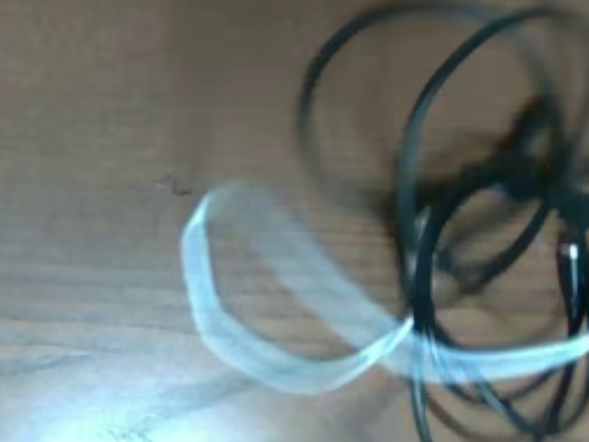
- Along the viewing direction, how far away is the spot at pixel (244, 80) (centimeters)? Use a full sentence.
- Along the camera's viewing axis, the spot at pixel (244, 80) is 32.4 cm out.
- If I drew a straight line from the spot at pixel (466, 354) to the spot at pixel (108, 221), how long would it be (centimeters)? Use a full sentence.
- In the real scene, the spot at pixel (466, 354) and the spot at pixel (108, 221) are separated by 17.2 cm, point to point.
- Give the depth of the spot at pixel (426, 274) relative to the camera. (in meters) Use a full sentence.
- The depth of the spot at pixel (426, 274) is 0.344 m.
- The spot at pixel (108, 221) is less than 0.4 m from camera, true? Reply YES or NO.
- YES
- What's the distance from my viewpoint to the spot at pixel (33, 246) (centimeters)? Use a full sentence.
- The spot at pixel (33, 246) sits 30.9 cm from the camera.
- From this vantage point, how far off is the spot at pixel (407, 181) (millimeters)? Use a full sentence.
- Relative to the camera, the spot at pixel (407, 181) sits at a depth of 341 mm.
